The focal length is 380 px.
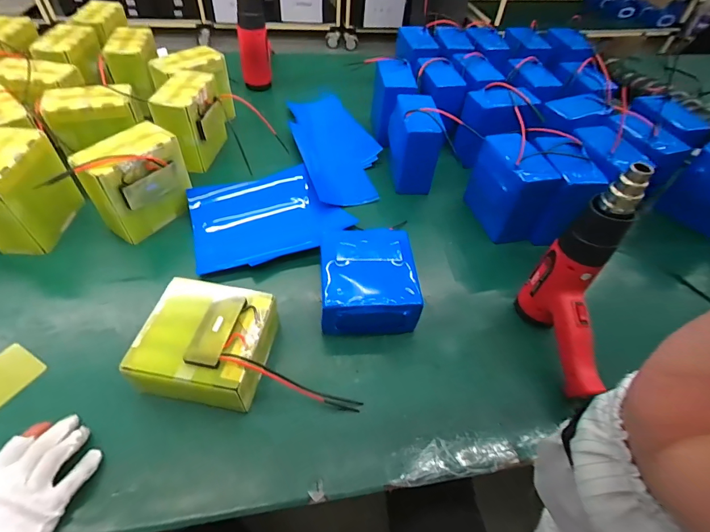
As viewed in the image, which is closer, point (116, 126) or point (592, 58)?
point (116, 126)

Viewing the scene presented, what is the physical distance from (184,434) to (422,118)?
0.60 metres

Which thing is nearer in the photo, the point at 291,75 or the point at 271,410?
the point at 271,410

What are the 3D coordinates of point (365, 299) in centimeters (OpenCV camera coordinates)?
(1.4, 4.4, 50.4)

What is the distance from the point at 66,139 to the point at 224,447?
60.3 cm

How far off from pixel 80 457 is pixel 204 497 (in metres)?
0.15

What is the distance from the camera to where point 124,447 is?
443 mm

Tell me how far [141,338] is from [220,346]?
0.318 ft

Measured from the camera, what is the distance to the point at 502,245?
66.7 cm

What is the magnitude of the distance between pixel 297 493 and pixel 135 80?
879 mm

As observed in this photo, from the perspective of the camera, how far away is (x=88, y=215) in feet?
2.22

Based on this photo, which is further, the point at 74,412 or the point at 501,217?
the point at 501,217

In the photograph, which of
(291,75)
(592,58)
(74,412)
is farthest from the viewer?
(291,75)

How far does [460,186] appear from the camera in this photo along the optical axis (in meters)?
0.77

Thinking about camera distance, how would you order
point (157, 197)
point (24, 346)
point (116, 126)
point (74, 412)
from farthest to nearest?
point (116, 126)
point (157, 197)
point (24, 346)
point (74, 412)

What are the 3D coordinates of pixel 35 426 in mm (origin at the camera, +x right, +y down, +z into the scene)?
(-367, 185, 433)

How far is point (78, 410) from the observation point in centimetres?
46.1

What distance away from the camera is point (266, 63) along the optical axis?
95.7cm

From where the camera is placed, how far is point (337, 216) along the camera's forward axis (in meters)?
0.71

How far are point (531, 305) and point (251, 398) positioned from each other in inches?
16.54

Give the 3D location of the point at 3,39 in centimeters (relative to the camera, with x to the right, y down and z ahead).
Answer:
(-72.5, -46.6, 77.7)

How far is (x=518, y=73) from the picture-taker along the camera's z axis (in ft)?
2.81

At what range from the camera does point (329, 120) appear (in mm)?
853
